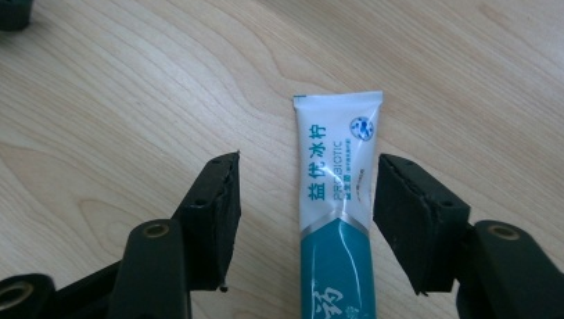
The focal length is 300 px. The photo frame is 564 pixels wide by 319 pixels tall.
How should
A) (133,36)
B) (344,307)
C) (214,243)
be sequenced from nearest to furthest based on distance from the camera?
(214,243)
(344,307)
(133,36)

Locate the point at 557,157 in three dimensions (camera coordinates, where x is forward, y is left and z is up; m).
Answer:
(0.165, -0.152, 0.001)

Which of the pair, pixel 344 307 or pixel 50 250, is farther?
pixel 50 250

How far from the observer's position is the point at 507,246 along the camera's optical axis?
0.062 metres

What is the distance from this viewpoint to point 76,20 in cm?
17.3

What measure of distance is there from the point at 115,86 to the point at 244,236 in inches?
4.29

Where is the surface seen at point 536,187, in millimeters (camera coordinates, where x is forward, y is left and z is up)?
(162, -138, -15)

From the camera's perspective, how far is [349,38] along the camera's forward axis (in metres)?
0.174

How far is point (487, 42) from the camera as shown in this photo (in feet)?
0.577

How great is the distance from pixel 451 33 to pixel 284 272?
0.544 feet

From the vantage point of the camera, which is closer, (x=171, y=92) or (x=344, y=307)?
(x=344, y=307)

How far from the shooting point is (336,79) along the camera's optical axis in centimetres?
17.0

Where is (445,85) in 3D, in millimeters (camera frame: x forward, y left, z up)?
(171, -93, 42)

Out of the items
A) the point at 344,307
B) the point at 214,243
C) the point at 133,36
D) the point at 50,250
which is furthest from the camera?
the point at 133,36

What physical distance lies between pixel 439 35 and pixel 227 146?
0.140 metres

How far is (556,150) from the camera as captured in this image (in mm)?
166

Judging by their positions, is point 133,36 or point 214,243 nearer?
point 214,243

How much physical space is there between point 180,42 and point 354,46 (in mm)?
100

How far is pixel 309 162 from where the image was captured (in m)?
0.145

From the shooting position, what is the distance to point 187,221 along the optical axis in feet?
0.230

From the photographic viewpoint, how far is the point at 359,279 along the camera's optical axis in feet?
0.432

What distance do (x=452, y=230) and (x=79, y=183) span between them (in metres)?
0.169

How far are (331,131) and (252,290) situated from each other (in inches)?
3.47
